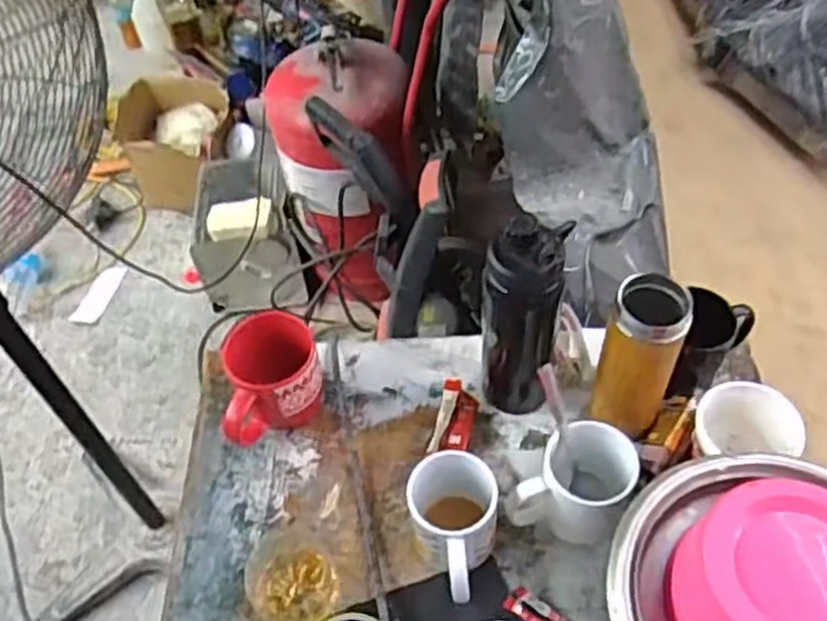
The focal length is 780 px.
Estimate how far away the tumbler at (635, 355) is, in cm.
73.8
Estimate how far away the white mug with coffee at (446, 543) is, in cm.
72.2
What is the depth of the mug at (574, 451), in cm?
71.4
